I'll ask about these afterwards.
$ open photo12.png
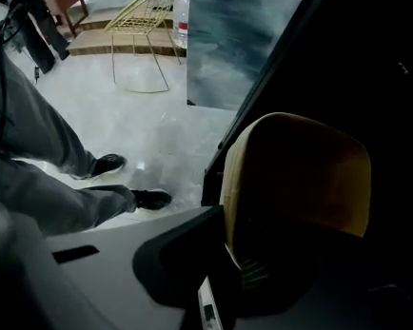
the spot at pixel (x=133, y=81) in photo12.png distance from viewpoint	99 cm
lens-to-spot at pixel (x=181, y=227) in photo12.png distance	8 cm
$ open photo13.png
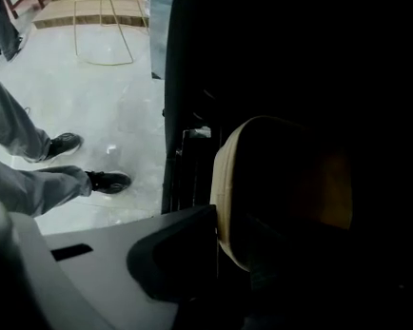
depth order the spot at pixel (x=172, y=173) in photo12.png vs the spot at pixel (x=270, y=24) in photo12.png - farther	the spot at pixel (x=172, y=173) in photo12.png
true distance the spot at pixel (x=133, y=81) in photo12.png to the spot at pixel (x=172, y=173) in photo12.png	80 cm
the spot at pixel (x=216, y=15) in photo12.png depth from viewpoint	37 cm
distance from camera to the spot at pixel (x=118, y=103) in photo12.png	95 cm
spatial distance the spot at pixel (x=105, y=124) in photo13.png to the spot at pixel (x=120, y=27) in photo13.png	84 cm
